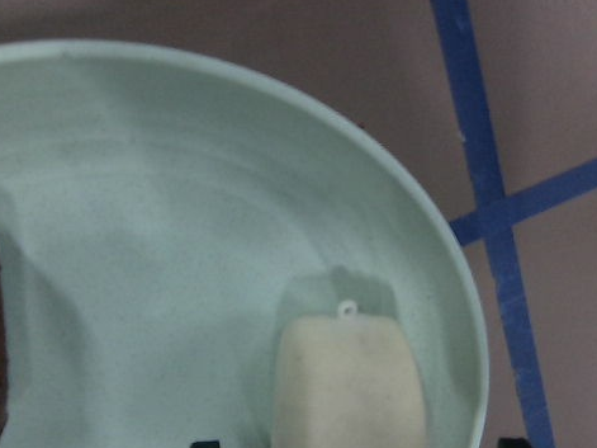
How much distance separates the camera from the surface at (285, 248)?
around 0.162 m
The cream bun at pixel (347, 428) — depth?
around 0.144 m
how far past the surface at (446, 163) is the surface at (554, 367), depth-wise
around 0.033 m
I need the actual distance from the cream bun at pixel (347, 428) to the plate at pixel (156, 175), not the on-screen one.
around 0.079 m
Camera distance of the plate at pixel (156, 175)?
around 0.148 m
Distance between the surface at (22, 284) and the surface at (366, 400) please
around 0.092 m
the depth at the surface at (366, 400)?
around 0.145 m
Please report the distance between the lens and the surface at (22, 284).
around 0.149 m
